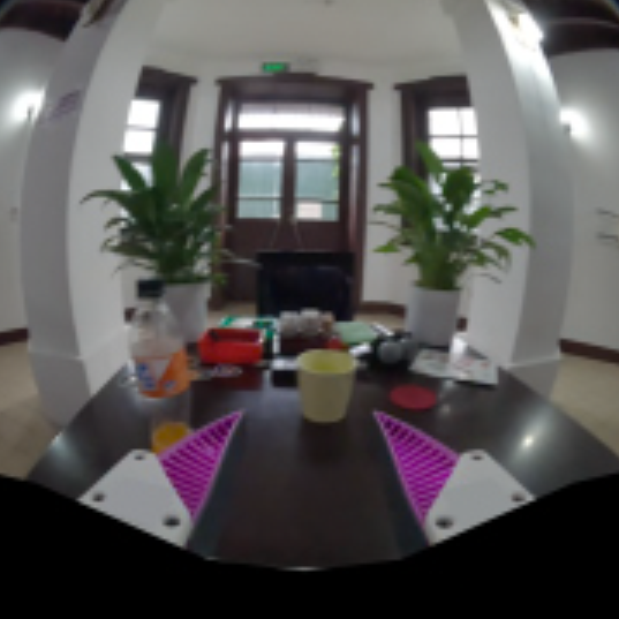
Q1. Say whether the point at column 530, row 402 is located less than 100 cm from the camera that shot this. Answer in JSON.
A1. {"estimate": true}

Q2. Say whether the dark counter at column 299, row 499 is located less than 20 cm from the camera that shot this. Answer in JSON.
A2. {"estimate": false}

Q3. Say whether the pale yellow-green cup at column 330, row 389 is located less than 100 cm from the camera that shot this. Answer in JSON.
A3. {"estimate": true}

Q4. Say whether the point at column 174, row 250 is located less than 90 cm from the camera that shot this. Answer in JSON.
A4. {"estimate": true}

